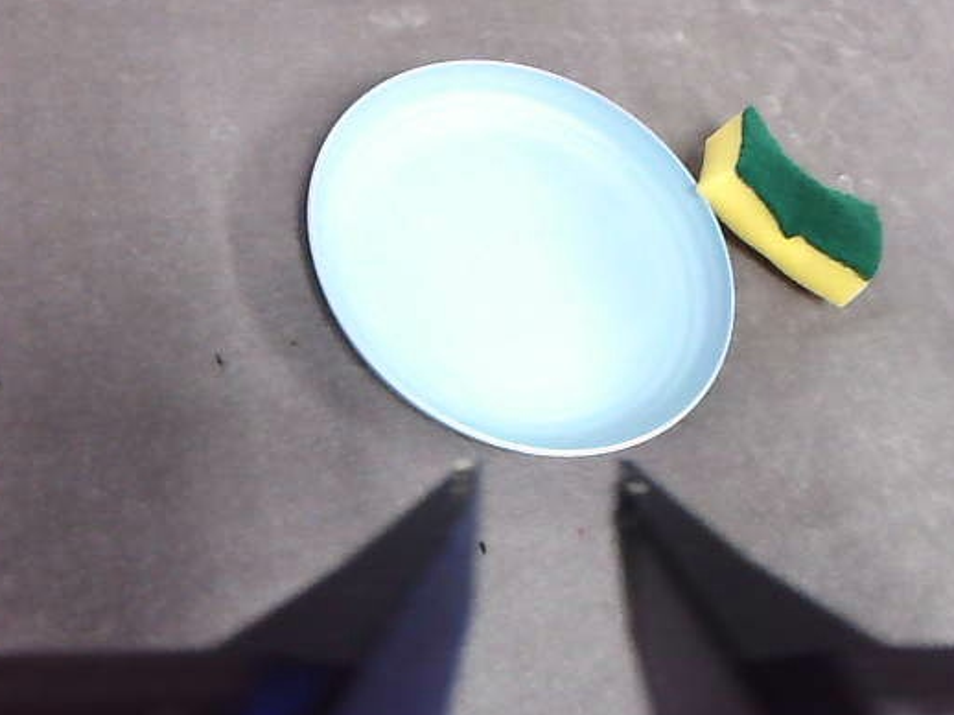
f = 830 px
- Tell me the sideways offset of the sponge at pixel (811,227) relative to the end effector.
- Estimate: 137 millimetres to the right.
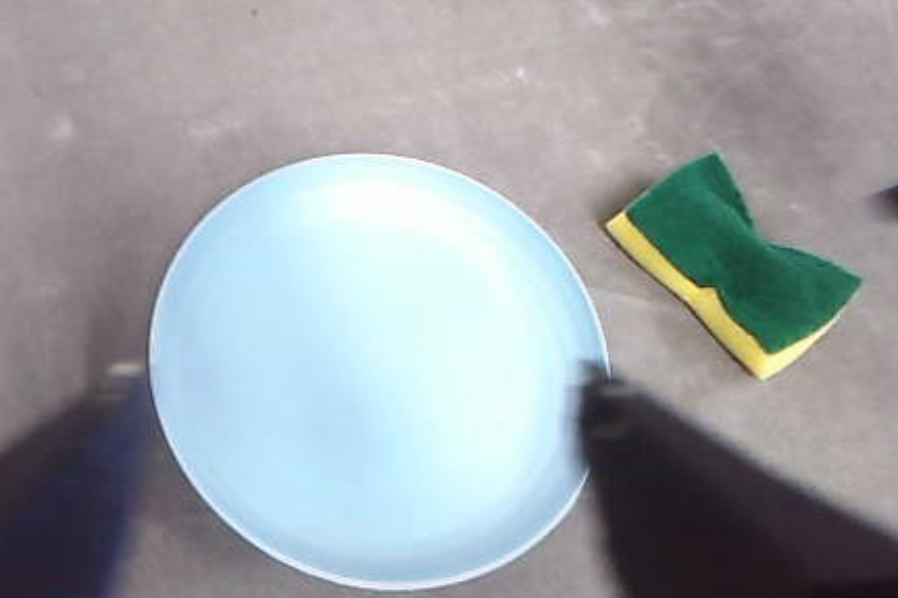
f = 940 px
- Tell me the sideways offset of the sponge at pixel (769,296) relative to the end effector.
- Estimate: 193 millimetres to the right.
